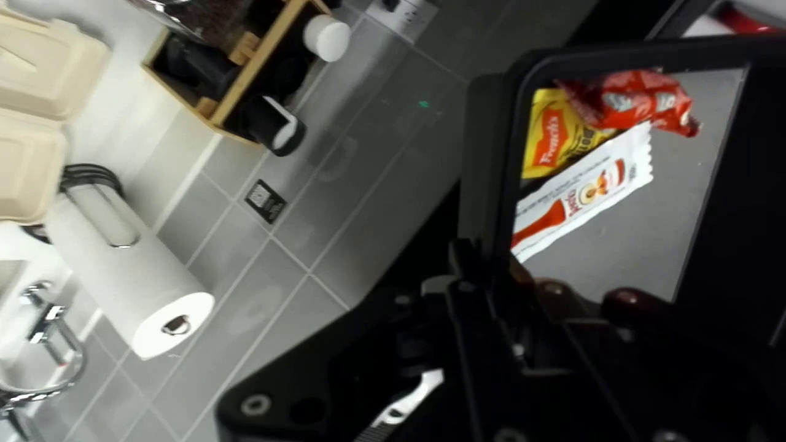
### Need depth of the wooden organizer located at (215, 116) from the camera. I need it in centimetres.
The range from the camera to the wooden organizer located at (215, 116) is 67.7 centimetres.

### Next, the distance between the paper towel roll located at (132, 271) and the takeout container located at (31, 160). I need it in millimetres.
From the paper towel roll located at (132, 271) to the takeout container located at (31, 160) it is 216 millimetres.

